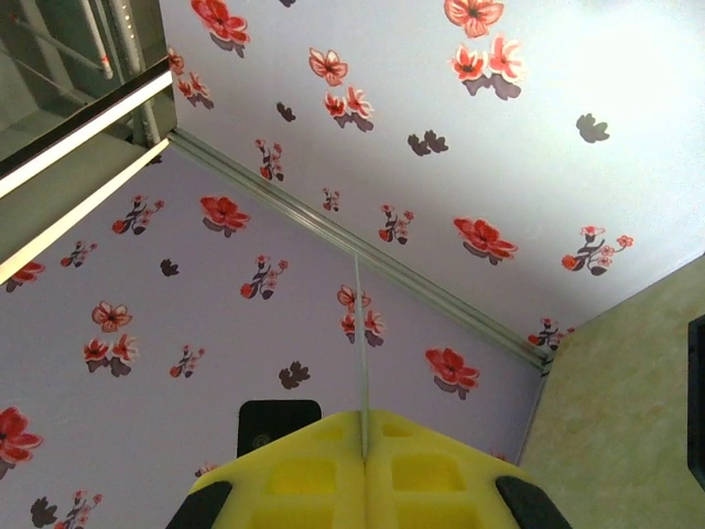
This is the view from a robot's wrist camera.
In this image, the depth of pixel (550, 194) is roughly 62.0 cm.
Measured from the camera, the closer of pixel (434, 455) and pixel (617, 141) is pixel (434, 455).
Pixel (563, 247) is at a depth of 67.2 cm.
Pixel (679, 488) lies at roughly 39.4 cm from the camera.
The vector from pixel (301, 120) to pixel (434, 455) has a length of 77.6 cm.
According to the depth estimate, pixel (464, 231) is 76.4 cm from the camera.
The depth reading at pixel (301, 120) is 78.0 cm.
